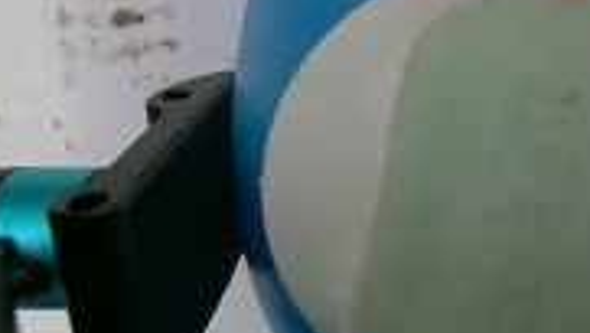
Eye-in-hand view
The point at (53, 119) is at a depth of 0.262 m.
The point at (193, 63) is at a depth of 0.248 m.
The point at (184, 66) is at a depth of 0.249 m.
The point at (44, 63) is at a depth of 0.257 m.
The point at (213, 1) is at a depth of 0.240 m.
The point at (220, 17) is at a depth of 0.241 m.
